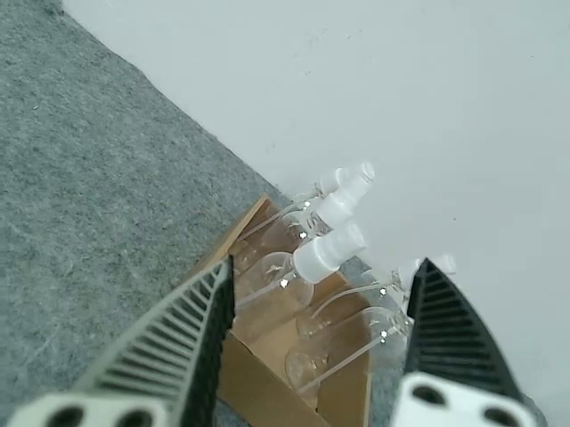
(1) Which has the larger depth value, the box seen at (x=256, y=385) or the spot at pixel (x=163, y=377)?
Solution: the box seen at (x=256, y=385)
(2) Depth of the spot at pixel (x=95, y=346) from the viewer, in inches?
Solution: 10.4 inches
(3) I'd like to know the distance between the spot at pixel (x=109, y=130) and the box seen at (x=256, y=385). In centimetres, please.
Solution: 29.6 centimetres
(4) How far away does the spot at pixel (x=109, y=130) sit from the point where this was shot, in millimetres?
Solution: 418 millimetres
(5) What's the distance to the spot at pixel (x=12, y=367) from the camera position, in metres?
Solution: 0.218 metres
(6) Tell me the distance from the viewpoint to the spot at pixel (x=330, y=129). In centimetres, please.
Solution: 54.9 centimetres
